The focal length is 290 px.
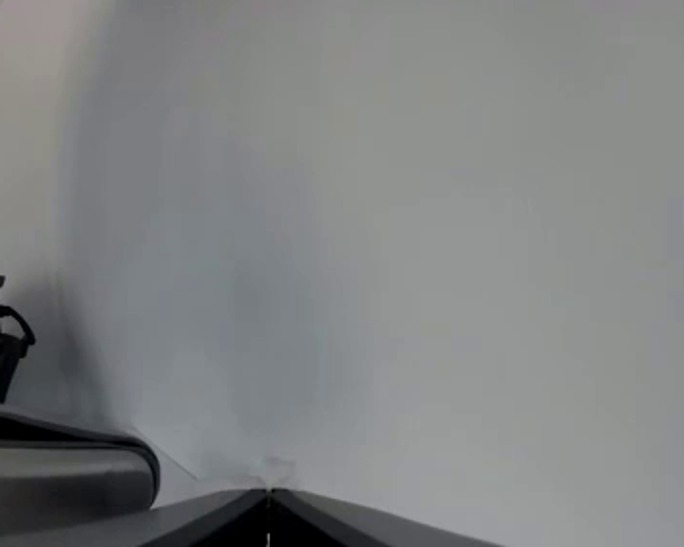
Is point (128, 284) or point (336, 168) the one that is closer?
point (336, 168)

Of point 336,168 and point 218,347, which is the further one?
point 218,347

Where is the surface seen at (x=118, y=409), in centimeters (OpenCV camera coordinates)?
(-45.5, 26.4, 43.7)

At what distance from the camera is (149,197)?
32.8cm

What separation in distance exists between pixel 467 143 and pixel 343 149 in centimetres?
7.8

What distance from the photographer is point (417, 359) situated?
180mm

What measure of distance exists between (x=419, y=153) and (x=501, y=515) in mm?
231

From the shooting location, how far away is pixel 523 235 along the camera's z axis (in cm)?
15.5

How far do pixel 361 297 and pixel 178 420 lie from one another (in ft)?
1.035

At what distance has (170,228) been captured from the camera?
0.304 m

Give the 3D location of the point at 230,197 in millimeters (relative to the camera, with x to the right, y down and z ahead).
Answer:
(-97, -72, 255)

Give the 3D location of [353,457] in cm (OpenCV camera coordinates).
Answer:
(1.5, 13.9, 19.7)

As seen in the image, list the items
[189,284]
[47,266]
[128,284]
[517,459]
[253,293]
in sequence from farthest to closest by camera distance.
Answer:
1. [47,266]
2. [128,284]
3. [189,284]
4. [253,293]
5. [517,459]

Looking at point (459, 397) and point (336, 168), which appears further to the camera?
point (336, 168)

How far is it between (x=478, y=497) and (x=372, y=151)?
0.767 ft

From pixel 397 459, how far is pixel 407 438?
0.065 feet

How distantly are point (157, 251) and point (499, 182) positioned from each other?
350mm

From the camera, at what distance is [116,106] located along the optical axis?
0.384m

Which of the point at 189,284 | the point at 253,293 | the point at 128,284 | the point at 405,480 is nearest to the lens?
the point at 405,480

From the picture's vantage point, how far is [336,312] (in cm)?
20.7

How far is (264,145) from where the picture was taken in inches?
9.26

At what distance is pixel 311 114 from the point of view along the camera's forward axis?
215 mm

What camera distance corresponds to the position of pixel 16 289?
60.3 cm
